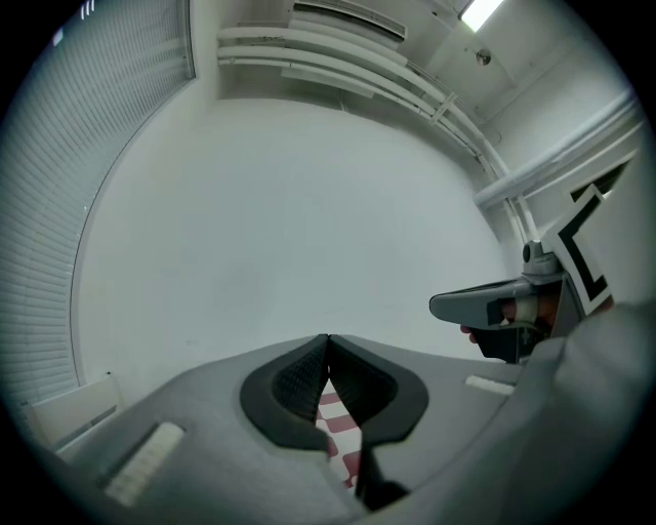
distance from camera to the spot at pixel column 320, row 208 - 68.9 cm
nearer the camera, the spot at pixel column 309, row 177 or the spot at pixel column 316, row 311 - the spot at pixel column 316, row 311
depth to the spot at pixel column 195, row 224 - 51.3 cm
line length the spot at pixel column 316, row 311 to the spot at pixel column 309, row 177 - 62.9 cm
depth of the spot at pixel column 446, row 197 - 107.3 cm
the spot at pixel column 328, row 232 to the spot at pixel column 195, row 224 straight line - 56.9 cm
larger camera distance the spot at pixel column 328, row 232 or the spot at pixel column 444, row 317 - the spot at pixel column 328, row 232
